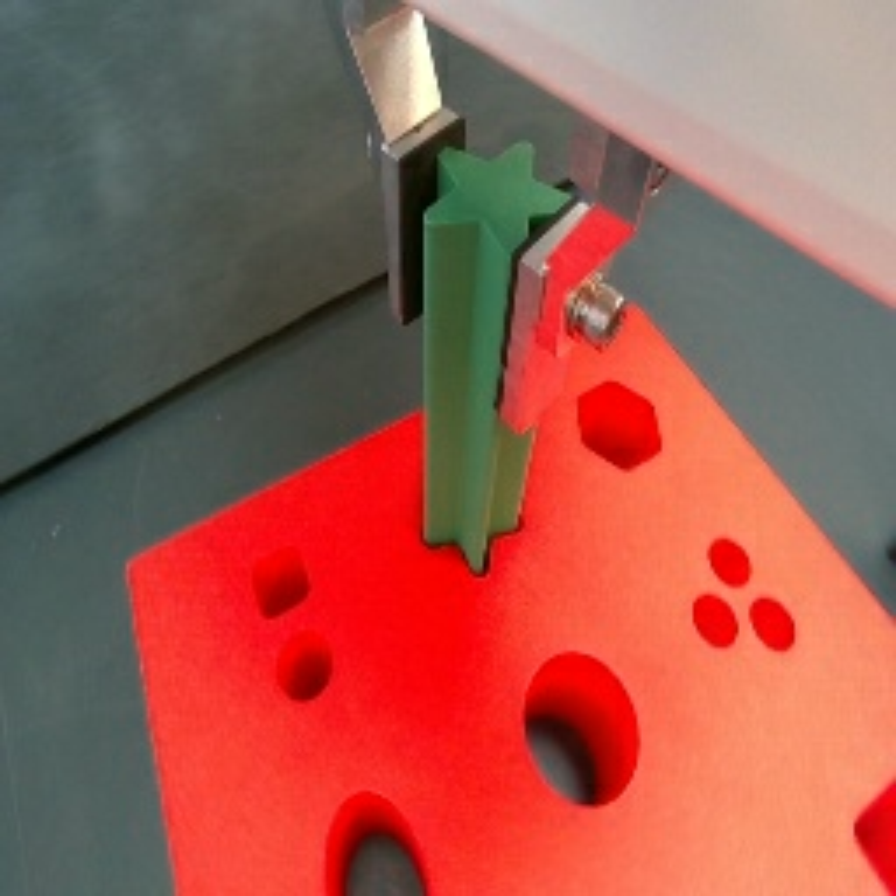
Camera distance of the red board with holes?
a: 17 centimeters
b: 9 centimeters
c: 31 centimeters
a: 17 centimeters

